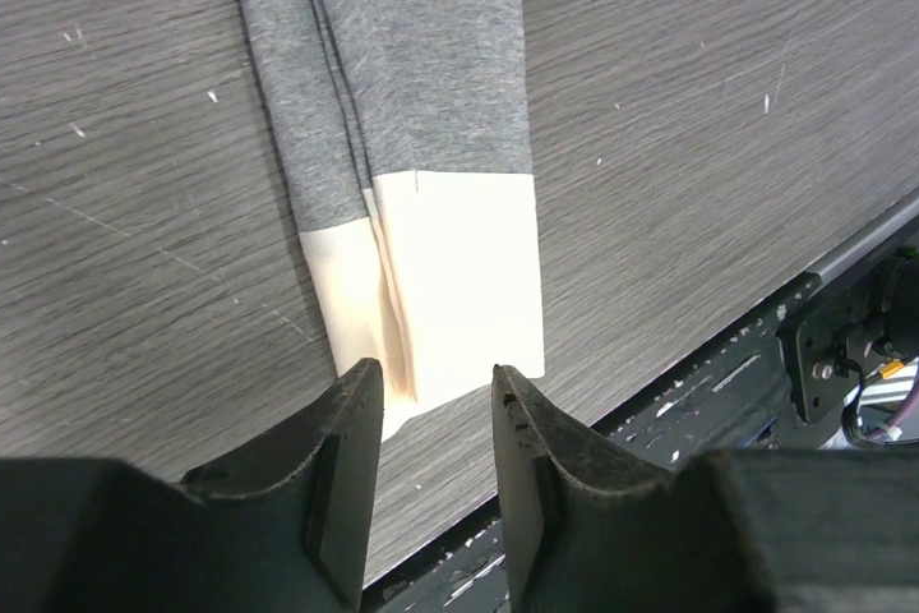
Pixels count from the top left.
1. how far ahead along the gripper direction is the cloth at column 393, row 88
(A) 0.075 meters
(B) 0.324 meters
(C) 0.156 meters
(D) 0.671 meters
(A) 0.075 meters
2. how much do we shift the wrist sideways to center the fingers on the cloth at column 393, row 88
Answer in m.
0.013 meters to the left.
